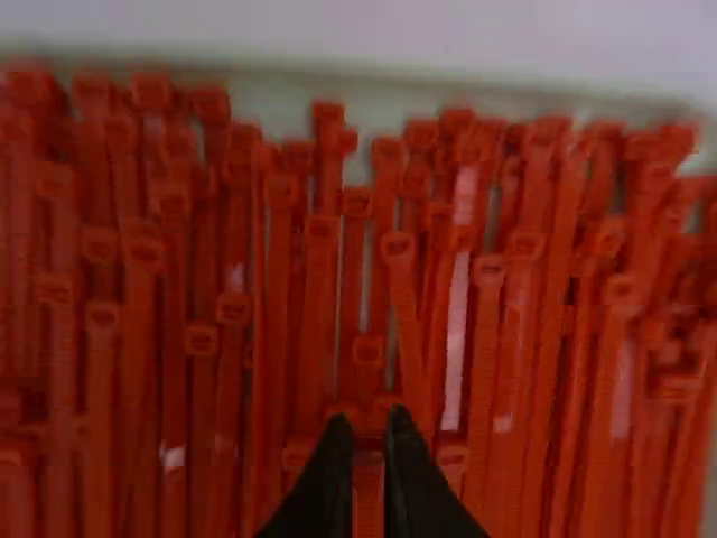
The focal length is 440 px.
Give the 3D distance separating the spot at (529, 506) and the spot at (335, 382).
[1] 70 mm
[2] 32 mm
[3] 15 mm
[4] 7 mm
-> 1
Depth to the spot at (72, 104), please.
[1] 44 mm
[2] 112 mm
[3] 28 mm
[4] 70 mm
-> 2
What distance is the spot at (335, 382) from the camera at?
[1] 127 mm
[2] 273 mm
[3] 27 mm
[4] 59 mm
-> 1
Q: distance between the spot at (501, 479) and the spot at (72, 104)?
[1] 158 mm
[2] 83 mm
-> 1
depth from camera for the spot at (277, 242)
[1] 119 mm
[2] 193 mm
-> 1
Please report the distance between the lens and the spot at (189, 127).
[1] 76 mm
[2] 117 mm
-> 2
